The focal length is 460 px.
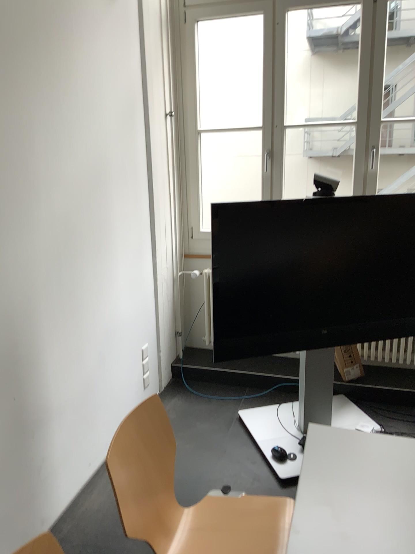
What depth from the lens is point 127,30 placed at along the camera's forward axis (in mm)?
2539

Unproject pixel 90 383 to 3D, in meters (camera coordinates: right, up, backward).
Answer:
(-0.60, -0.58, -2.40)

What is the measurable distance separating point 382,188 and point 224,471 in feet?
6.71

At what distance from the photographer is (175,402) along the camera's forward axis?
10.1ft

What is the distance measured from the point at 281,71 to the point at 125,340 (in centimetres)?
202

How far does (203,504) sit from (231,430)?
3.86ft

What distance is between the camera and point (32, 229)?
186cm

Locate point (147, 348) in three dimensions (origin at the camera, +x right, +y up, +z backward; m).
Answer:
(-0.39, -0.50, -2.98)

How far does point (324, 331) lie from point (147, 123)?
166cm

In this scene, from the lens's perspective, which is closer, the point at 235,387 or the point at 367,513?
the point at 367,513

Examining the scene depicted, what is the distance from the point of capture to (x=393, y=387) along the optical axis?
3027 millimetres

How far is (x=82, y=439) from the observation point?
2330 millimetres

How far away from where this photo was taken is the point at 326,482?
1.26m

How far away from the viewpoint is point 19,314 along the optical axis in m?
1.80

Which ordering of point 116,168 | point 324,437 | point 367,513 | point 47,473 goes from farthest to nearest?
point 116,168
point 47,473
point 324,437
point 367,513

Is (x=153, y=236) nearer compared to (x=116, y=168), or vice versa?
(x=116, y=168)

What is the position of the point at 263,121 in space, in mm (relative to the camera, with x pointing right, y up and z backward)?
(394, 1033, -3178)

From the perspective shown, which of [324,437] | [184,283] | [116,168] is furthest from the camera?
[184,283]

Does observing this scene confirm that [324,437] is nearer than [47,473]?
Yes

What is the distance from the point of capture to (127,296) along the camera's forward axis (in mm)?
2744

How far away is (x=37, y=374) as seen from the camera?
1935 mm

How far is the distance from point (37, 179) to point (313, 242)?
4.58 feet

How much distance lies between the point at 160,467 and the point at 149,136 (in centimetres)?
207
